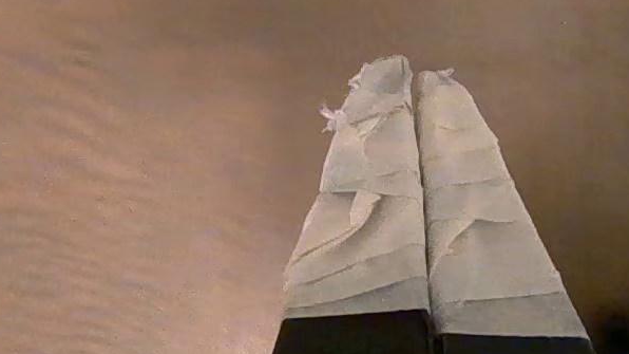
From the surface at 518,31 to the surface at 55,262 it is 461 millimeters.
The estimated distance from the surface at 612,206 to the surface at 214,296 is 390 millimeters.
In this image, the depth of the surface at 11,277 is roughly 612 millimeters.
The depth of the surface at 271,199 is 624 millimeters.
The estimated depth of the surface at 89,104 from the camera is 586 millimeters.
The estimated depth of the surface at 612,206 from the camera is 664 millimeters.
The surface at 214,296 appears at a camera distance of 640 millimeters.
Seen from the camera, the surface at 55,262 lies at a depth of 613 millimeters.
